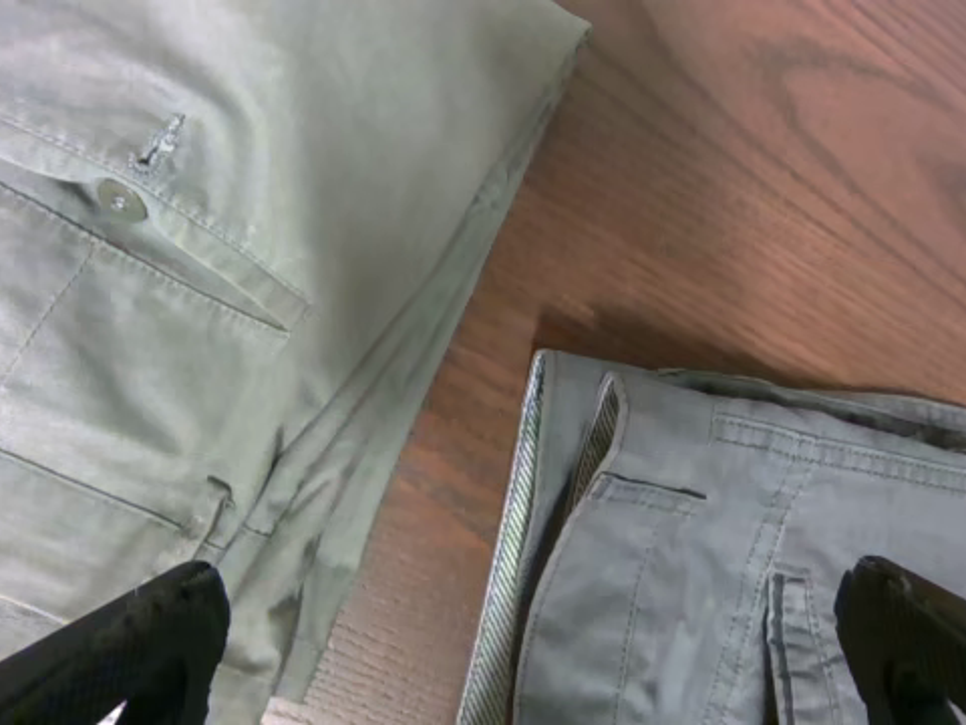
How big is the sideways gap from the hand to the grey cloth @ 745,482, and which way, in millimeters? right by 88 millimeters
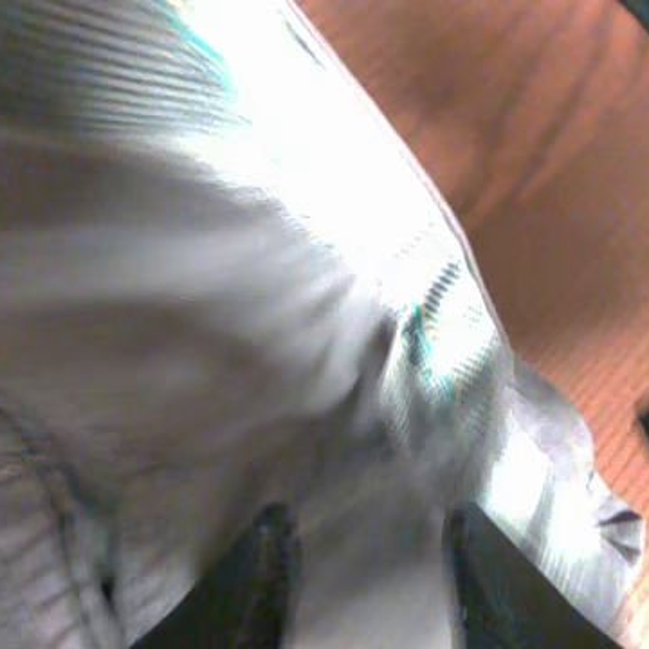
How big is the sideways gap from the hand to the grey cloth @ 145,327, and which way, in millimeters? left by 80 millimeters
